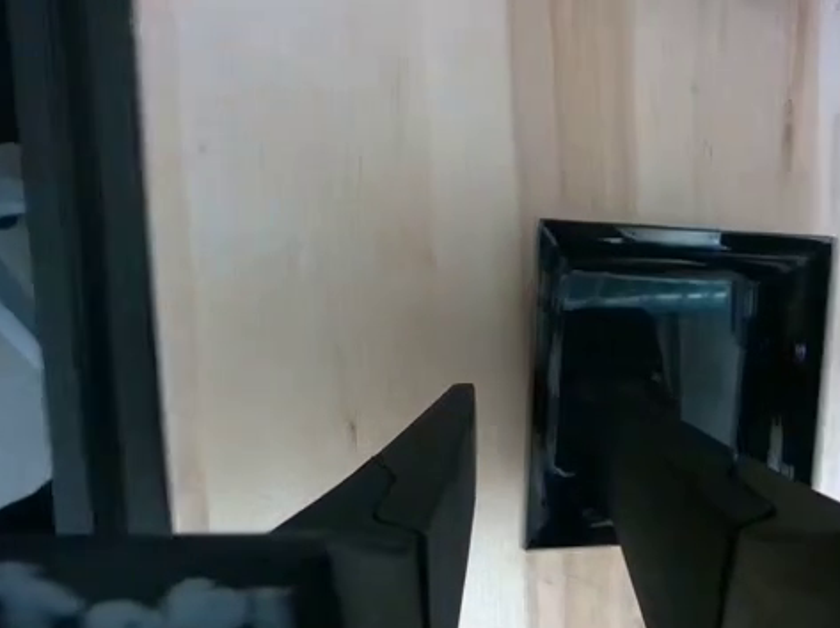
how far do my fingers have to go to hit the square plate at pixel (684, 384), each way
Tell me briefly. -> The square plate at pixel (684, 384) is 2.6 centimetres right, 0.3 centimetres up and 0.6 centimetres forward.
